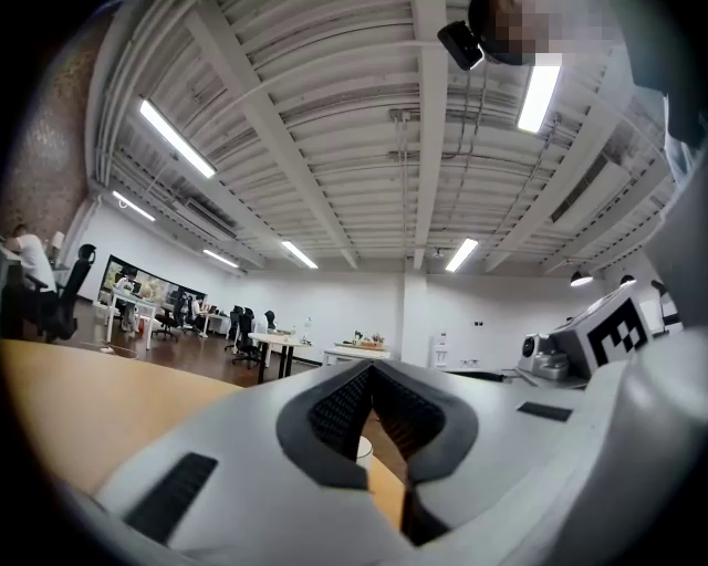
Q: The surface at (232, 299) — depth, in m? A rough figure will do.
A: 4.10 metres.
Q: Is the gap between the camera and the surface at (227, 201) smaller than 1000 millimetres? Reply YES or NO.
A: NO.
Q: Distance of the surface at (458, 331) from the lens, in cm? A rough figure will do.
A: 339 centimetres.
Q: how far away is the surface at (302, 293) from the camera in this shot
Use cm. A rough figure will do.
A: 407 centimetres.
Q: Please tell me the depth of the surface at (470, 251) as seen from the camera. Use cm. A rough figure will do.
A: 230 centimetres.
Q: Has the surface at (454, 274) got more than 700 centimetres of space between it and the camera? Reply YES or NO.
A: NO.
